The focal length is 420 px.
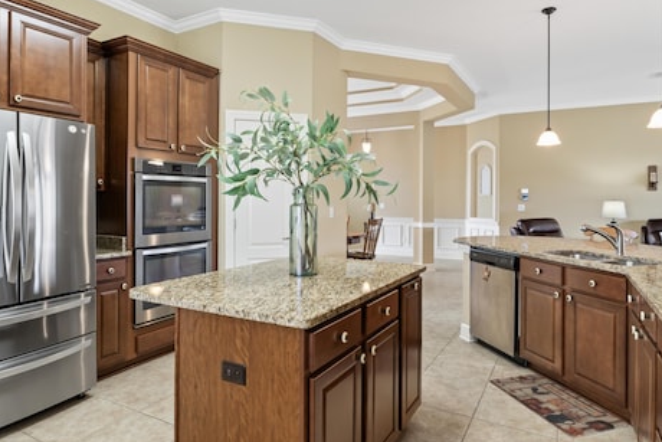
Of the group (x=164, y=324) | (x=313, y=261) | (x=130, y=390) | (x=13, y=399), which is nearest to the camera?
(x=313, y=261)

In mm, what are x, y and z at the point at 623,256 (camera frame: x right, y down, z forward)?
(1879, 227, 2645)

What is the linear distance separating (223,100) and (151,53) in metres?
0.72

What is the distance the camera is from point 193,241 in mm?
3546

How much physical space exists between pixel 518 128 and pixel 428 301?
4080mm

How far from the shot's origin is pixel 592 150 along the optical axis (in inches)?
270

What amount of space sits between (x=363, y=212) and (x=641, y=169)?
16.5 ft

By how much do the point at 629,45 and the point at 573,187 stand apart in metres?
3.11

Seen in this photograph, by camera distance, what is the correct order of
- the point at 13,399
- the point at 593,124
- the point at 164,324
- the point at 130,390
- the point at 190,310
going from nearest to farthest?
1. the point at 190,310
2. the point at 13,399
3. the point at 130,390
4. the point at 164,324
5. the point at 593,124

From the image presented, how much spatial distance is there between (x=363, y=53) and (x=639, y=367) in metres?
3.73

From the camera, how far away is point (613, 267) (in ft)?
7.69

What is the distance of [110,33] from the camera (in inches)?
137

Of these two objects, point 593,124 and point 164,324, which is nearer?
point 164,324

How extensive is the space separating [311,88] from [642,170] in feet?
19.1

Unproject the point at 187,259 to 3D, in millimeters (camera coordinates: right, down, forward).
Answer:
(-1169, 313, 3509)

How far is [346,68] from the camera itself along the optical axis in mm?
4399

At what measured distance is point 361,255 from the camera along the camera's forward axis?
575 centimetres

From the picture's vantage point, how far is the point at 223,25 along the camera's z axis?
374 cm

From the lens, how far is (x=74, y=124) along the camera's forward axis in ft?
8.34

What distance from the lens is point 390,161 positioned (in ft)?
27.9

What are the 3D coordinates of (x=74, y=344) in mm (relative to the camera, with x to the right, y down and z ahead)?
(-1552, 745, 2638)

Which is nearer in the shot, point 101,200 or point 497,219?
point 101,200

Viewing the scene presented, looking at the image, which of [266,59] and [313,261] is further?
[266,59]
